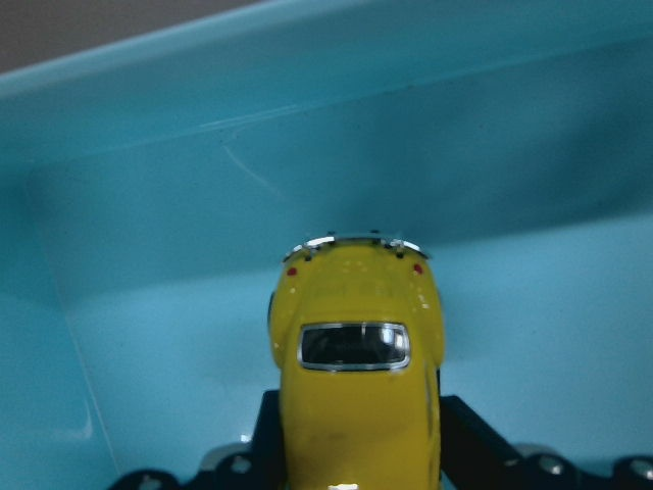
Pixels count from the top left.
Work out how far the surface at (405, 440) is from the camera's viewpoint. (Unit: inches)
4.7
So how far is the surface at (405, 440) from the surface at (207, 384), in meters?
0.120
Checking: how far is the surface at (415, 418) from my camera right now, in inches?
4.8
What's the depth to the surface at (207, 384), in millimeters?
213
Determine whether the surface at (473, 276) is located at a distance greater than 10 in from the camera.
No.
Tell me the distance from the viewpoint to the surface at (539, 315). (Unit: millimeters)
178
